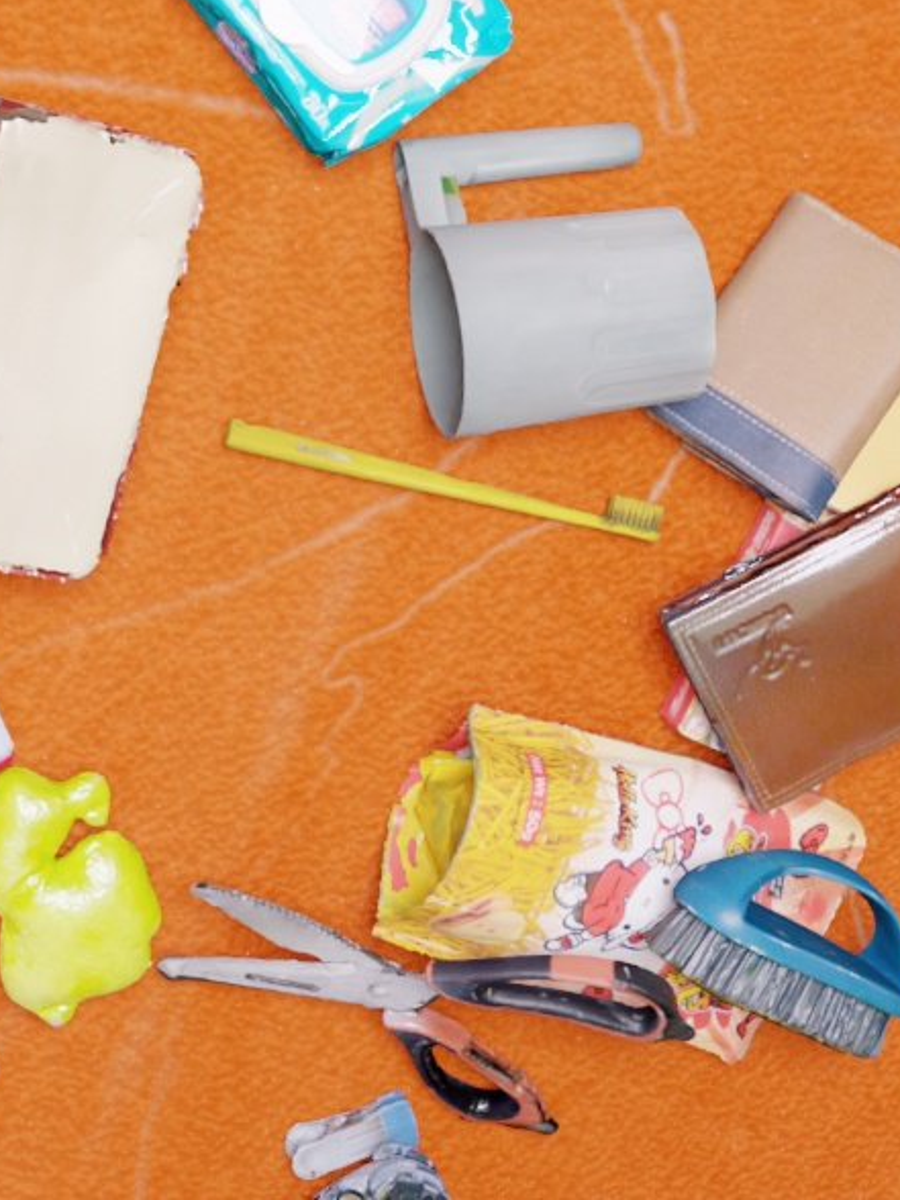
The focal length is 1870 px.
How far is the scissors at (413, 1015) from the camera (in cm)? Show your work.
Opposite edges: (188, 957), (641, 1039)
True size parallel to the image plane ~ 19.2 cm
Size in the image = sqrt((641 - 188)**2 + (1039 - 957)**2) = 460 px
Distance from the camera = focal length * true size / size in the image = 1870 * 19.2 / 460 = 78.1 cm
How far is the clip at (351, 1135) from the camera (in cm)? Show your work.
Opposite edges: (288, 1157), (415, 1115)
True size parallel to the image plane ~ 5.8 cm
Size in the image = sqrt((415 - 288)**2 + (1157 - 1115)**2) = 134 px
Distance from the camera = focal length * true size / size in the image = 1870 * 5.8 / 134 = 80.9 cm
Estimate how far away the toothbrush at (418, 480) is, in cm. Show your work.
Opposite edges: (227, 430), (660, 524)
True size parallel to the image plane ~ 18.3 cm
Size in the image = sqrt((660 - 227)**2 + (524 - 430)**2) = 443 px
Distance from the camera = focal length * true size / size in the image = 1870 * 18.3 / 443 = 77.2 cm
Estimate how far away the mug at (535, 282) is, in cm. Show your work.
Opposite edges: (409, 280), (711, 280)
True size parallel to the image plane ~ 12.0 cm
Size in the image = 711 - 409 = 302 px
Distance from the camera = focal length * true size / size in the image = 1870 * 12.0 / 302 = 74.3 cm
